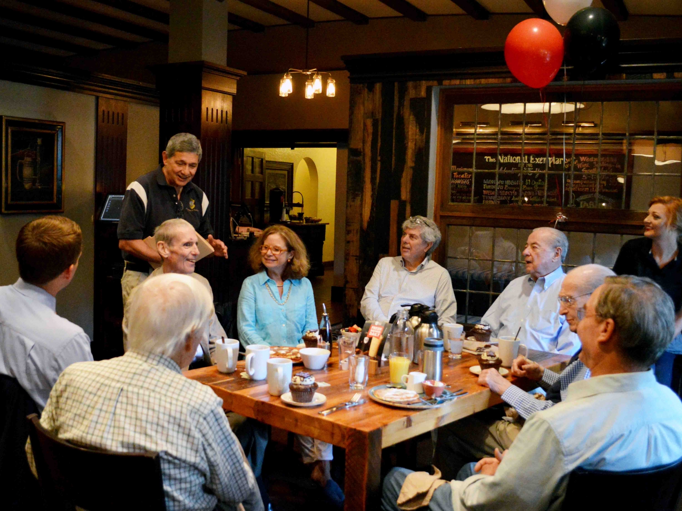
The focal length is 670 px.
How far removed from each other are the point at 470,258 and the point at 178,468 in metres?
3.72

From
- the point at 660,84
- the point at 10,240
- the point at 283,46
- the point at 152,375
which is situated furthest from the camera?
the point at 283,46

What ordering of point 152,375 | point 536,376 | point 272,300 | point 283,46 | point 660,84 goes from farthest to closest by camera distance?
point 283,46, point 660,84, point 272,300, point 536,376, point 152,375

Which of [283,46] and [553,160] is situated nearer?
[553,160]

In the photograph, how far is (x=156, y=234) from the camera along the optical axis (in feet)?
10.6

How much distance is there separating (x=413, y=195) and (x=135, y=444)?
12.2 ft

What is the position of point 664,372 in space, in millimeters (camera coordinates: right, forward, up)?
(1813, 3744, -656)

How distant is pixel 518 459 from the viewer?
168cm

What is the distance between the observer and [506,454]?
1.76 metres

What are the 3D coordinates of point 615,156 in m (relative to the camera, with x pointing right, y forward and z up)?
(1.92, 4.67, 0.69)

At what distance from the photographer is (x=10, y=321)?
2134mm

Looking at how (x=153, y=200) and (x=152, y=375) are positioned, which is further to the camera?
(x=153, y=200)

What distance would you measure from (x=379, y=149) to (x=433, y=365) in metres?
2.78

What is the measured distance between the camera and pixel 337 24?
940cm

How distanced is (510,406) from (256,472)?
1.14 m

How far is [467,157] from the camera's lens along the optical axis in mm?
5070

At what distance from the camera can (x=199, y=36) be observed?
649 centimetres

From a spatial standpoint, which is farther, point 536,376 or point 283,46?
point 283,46

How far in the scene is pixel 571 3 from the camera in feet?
13.3

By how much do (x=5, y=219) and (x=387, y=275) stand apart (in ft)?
13.1

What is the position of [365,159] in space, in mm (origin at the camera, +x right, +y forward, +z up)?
(193, 5206, 744)

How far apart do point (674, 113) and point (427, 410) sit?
320cm

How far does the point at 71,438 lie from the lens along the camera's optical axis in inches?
65.3
